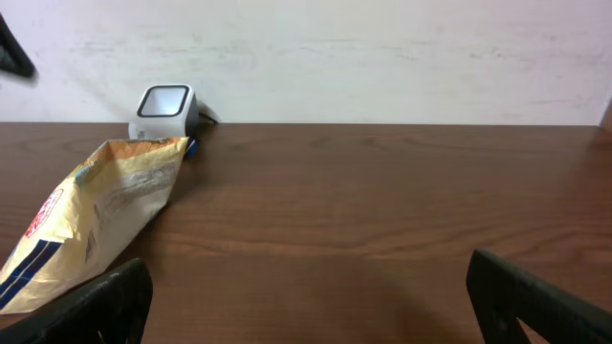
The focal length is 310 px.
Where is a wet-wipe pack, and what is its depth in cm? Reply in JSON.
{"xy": [98, 208], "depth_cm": 28.1}
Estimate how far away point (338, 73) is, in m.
0.56
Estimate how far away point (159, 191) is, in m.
0.35
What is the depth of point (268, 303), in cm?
26.9
